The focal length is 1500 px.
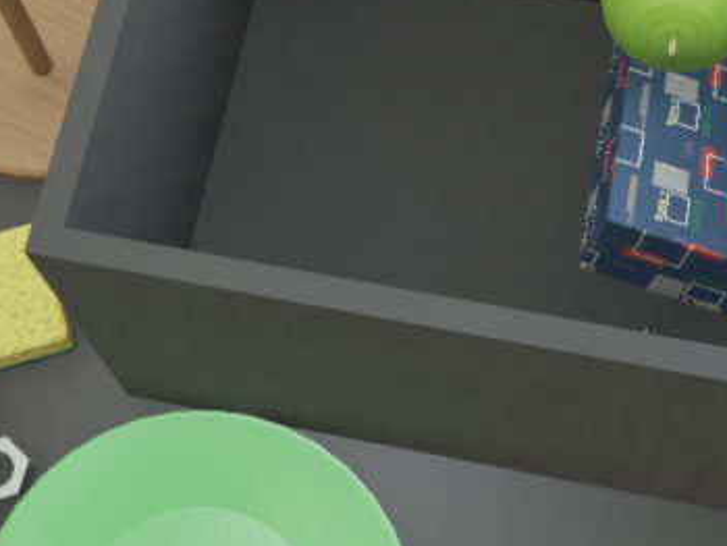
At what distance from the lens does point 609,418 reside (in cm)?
66.7

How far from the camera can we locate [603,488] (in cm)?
79.3

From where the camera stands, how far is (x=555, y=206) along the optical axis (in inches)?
33.34

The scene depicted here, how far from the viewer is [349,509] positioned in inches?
30.70

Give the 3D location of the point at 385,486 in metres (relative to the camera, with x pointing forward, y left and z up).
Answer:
(0.799, -0.012, -0.114)

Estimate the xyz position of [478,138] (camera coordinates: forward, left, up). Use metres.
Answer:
(0.864, -0.066, 0.077)

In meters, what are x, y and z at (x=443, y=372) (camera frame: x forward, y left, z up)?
(0.654, -0.035, -0.044)

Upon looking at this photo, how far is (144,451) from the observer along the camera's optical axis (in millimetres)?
797

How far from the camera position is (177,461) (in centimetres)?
79.7

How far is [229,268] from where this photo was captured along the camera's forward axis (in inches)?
24.02

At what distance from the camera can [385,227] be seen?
847 millimetres

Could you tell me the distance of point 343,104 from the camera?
2.872 ft
